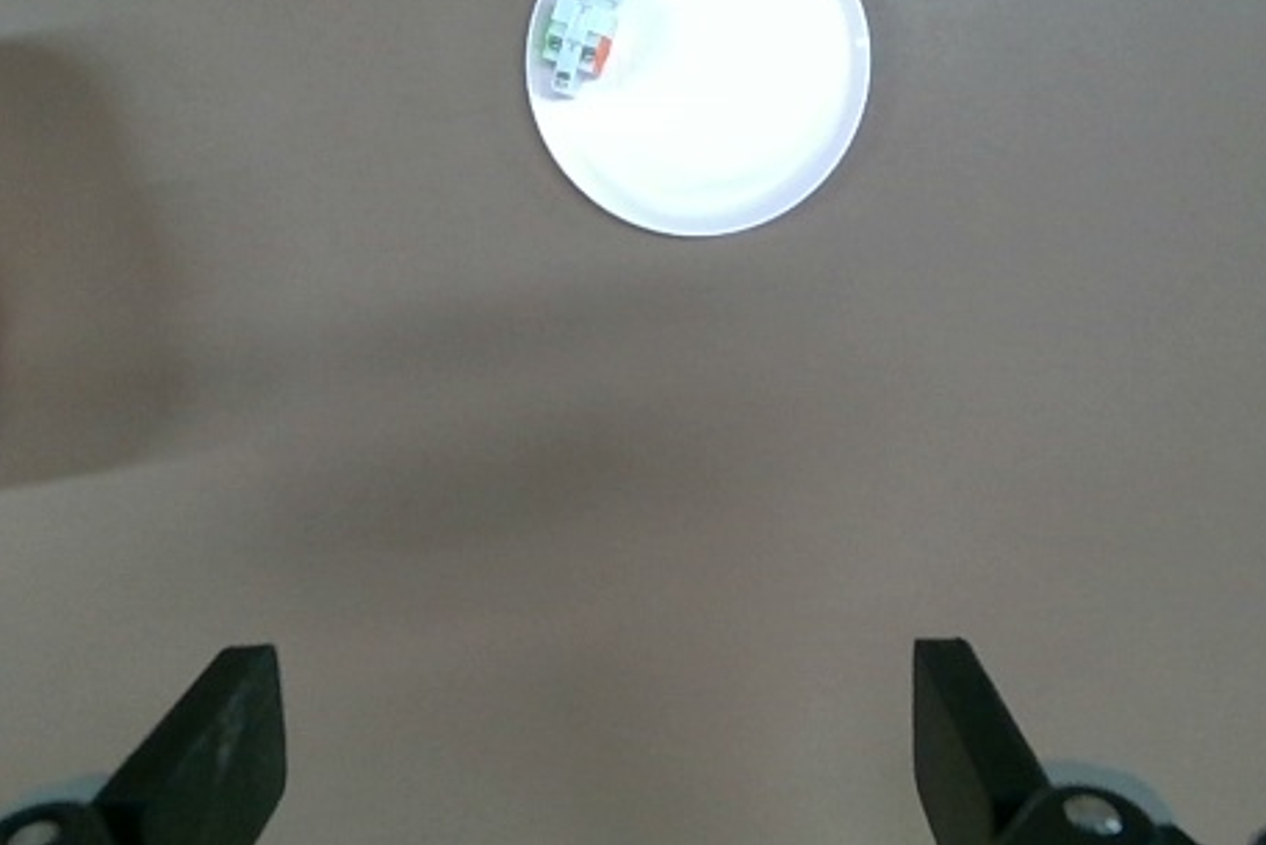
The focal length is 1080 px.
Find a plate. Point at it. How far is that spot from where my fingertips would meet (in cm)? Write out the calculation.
Where the fingertips would meet: pixel (597, 663), depth ≈ 16.4 cm
Plate: pixel (727, 101), depth ≈ 59.3 cm
Ahead = object depth - fingertip depth = 59.3 - 16.4 = 42.9 cm
Right of the fingertips ≈ 4.3 cm
Down from the fingertips ≈ -15.5 cm
Total distance = √(ahead² + right² + down²) = √(42.9² + 4.3² + (-15.5)²) = 45.8 cm
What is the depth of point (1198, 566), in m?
0.62
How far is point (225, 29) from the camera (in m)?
0.60
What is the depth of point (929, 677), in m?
0.15
